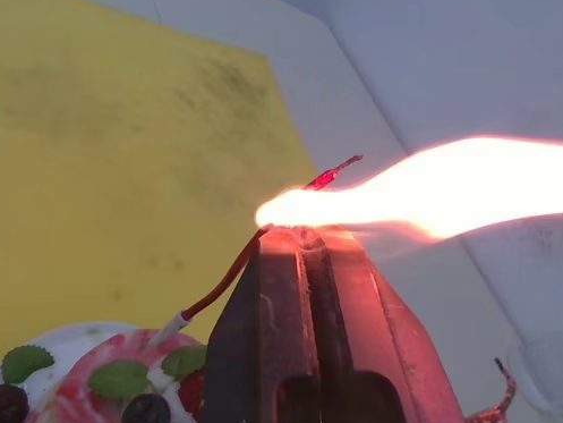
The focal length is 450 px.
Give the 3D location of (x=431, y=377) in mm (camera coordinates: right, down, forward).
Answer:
(21, 23, 64)

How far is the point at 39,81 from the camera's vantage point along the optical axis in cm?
28.7

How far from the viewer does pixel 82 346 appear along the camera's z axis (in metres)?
0.20

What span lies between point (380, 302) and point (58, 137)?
26.2 centimetres

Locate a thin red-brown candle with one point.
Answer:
(240, 259)

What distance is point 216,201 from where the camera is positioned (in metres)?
0.33

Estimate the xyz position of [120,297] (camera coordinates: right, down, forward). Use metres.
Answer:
(-0.088, 0.047, 0.239)

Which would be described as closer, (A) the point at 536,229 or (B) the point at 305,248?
(B) the point at 305,248

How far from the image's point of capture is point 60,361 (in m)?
0.19

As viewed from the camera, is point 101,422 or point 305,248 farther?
point 101,422

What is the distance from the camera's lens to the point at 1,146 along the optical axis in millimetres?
242

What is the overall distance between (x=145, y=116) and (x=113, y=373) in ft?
0.76

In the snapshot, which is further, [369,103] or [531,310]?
[369,103]

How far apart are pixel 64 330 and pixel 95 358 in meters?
0.06

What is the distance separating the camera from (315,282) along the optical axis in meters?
0.08

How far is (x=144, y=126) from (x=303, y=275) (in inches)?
11.10

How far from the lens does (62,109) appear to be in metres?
0.29

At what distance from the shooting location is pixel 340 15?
78.1cm
